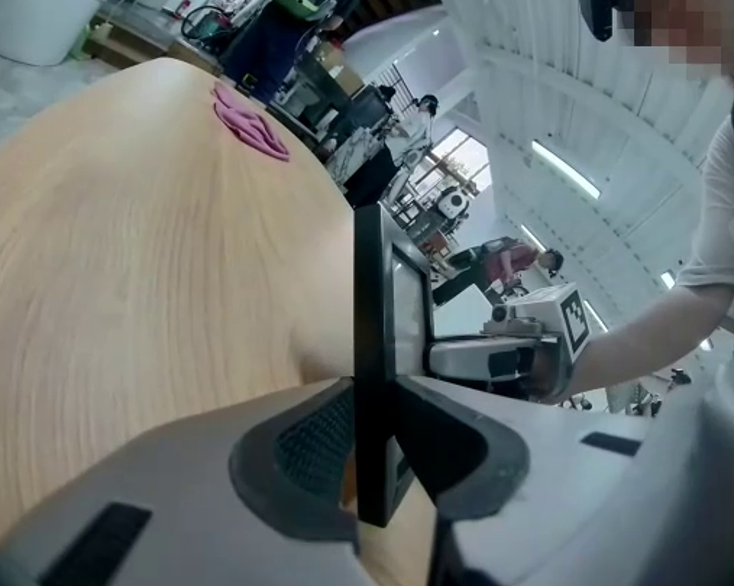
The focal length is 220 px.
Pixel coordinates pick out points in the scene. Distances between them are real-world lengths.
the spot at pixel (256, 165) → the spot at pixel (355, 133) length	248.7cm
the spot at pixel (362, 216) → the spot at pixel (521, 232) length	596.5cm
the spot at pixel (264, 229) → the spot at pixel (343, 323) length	11.2cm
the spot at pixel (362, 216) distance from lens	10.0cm
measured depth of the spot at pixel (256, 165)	24.3cm
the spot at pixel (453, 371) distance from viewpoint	15.5cm
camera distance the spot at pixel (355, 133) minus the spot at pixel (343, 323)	191.0cm
